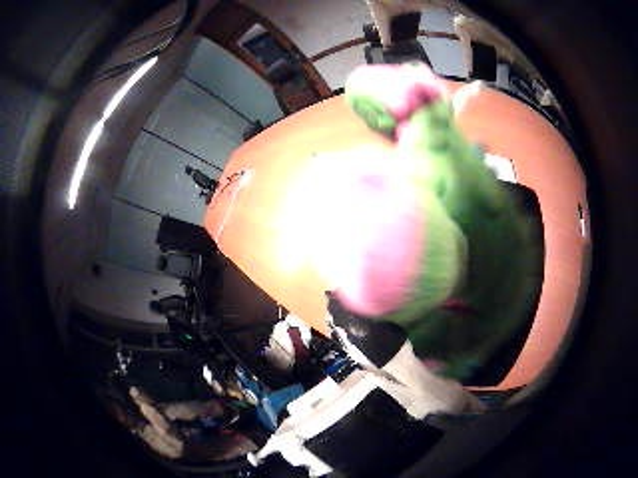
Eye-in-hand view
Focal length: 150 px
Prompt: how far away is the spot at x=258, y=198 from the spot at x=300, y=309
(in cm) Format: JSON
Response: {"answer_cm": 77.1}

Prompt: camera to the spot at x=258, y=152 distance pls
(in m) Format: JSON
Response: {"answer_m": 1.259}

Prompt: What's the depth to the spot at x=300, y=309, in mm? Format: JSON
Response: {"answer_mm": 562}

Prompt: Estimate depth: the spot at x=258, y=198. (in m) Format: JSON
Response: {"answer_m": 0.977}

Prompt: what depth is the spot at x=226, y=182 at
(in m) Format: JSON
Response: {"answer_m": 1.560}

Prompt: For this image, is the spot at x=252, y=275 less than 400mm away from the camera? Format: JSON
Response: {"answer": false}

